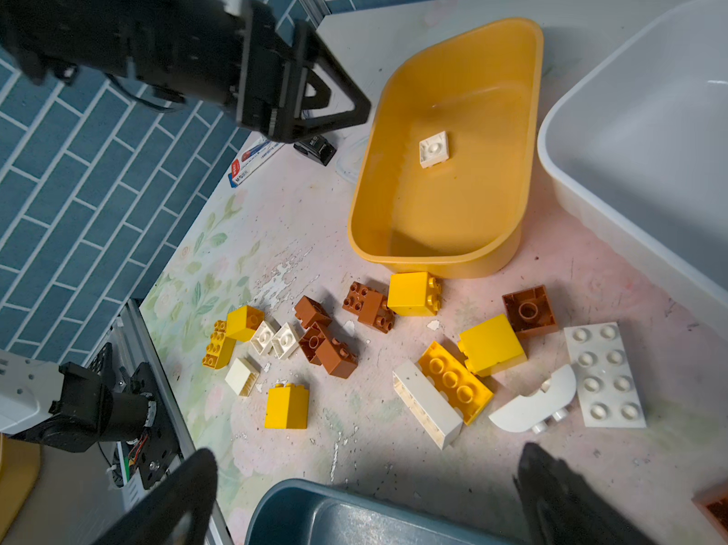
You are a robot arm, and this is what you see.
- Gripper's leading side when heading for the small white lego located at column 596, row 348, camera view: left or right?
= right
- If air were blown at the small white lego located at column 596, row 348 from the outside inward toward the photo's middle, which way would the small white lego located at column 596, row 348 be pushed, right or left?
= left
